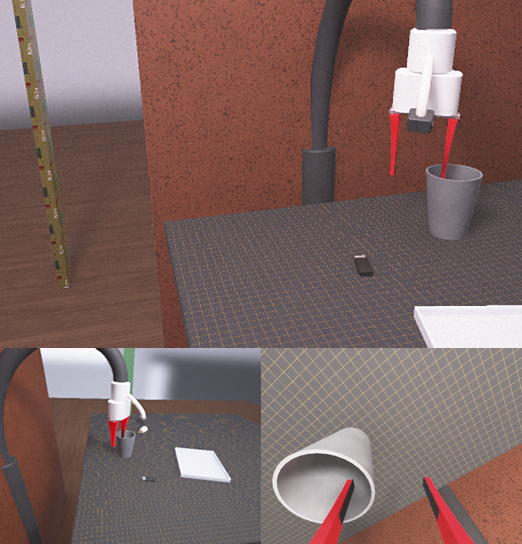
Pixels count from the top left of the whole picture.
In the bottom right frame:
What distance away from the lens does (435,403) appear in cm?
17.7

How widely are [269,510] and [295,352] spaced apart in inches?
11.06

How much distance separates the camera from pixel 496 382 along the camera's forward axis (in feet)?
0.558

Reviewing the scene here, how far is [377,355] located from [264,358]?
130 millimetres

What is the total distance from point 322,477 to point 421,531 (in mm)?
476

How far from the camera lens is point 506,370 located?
6.49 inches

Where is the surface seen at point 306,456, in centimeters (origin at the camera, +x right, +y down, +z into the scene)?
(-8.4, 1.0, 12.2)

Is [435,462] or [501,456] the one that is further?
[501,456]

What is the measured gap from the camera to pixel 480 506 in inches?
16.43

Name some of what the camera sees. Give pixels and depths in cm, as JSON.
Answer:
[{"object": "cup", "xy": [327, 476], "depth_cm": 15.7}]

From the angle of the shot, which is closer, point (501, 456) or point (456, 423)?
point (456, 423)

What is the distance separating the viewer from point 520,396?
0.590 feet

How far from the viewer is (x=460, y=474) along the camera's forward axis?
0.233 m

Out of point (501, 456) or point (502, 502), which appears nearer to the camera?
point (502, 502)

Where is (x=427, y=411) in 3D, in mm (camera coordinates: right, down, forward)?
(53, -50, 180)

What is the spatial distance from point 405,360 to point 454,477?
212 mm

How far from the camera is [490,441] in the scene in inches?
8.17

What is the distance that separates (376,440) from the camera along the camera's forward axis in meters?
0.194
